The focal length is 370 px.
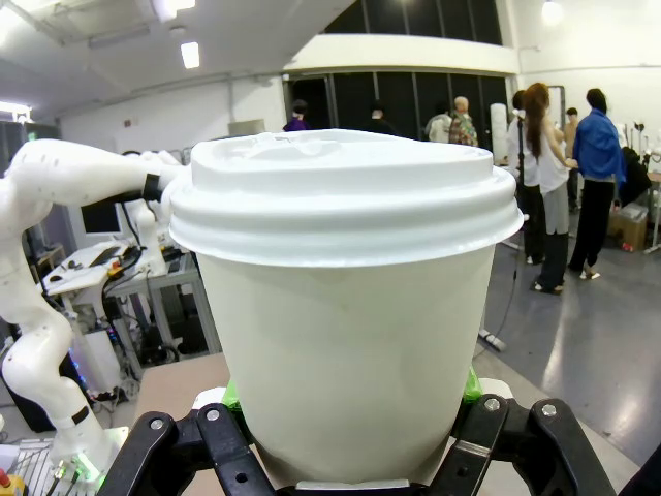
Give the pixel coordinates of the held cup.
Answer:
(346, 341)

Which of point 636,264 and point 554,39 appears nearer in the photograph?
point 636,264

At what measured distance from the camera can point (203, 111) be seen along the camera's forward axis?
573.8 centimetres

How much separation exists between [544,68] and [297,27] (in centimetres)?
471.1

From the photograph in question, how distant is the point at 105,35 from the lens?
237.8cm

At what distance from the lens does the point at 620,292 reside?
255.6 cm

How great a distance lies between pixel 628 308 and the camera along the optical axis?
229.9cm

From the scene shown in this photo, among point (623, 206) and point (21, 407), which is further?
point (623, 206)

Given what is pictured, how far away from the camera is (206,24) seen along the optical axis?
9.566 ft

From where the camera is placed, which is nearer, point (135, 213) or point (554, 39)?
point (135, 213)

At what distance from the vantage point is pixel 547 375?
1.876m

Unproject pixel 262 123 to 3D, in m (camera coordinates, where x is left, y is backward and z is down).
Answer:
(1.131, -5.960, -2.220)

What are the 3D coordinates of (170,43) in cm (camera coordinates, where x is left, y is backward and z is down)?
(165.9, -323.1, -220.8)

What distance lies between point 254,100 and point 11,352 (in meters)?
6.100

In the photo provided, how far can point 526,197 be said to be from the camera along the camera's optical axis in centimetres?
290.1

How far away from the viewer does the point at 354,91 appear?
6.264 meters

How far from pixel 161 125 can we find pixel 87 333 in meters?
4.615

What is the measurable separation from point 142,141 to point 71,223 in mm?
1847
